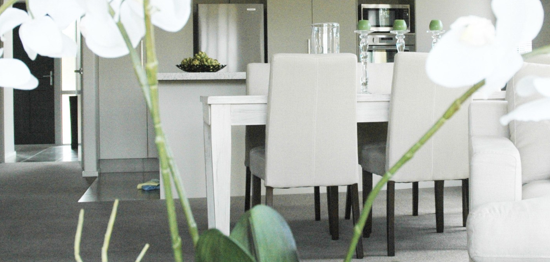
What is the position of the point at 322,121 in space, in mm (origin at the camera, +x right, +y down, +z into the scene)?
(217, -45, 3002)

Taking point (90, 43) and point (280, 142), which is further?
point (280, 142)

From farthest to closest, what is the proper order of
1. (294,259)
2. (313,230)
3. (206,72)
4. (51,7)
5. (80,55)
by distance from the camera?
1. (80,55)
2. (206,72)
3. (313,230)
4. (294,259)
5. (51,7)

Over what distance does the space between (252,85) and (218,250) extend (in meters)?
3.54

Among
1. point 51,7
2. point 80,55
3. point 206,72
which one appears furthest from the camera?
point 80,55

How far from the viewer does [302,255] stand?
3101mm

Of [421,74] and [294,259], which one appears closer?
[294,259]

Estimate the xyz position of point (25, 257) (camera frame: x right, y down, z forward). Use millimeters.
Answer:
(-1180, 603, 3315)

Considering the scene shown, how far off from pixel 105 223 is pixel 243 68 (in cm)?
363

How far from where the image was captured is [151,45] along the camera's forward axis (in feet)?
1.28

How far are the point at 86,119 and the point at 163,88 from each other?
7.97 feet

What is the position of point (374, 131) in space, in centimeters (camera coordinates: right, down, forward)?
(64, 1, 422)

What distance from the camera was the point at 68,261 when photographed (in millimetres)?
3246

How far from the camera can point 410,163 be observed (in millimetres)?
3066

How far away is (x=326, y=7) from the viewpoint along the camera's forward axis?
750cm

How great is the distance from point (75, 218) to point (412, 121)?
2.41m

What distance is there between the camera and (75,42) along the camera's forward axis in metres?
0.47

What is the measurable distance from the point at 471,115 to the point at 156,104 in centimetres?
220

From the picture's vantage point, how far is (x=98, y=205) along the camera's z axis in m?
4.88

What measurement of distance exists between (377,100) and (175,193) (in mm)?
1860

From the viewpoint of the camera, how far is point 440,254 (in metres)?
3.05

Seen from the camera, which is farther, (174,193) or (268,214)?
(174,193)

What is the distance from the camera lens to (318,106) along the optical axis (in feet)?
9.82
